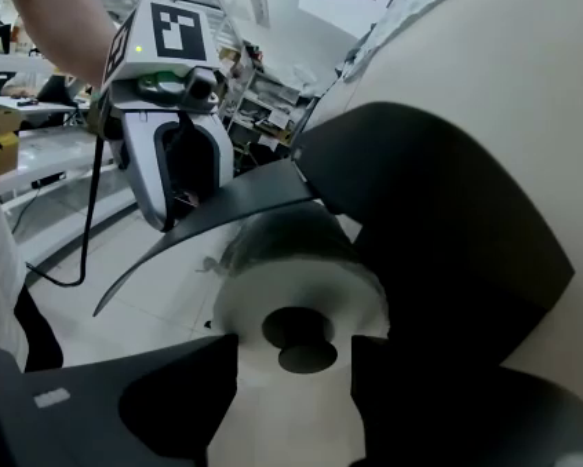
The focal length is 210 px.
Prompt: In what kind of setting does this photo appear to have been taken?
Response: The photo appears to have been taken indoors, in a laboratory or workshop with cluttered shelves and tables.

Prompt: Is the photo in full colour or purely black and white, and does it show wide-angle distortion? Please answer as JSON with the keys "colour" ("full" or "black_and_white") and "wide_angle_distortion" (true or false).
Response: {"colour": "full", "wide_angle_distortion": true}

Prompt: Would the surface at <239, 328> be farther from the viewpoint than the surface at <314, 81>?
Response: Nope.

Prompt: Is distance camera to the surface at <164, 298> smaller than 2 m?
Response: Yep.

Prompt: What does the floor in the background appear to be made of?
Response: Pale, smooth tiles

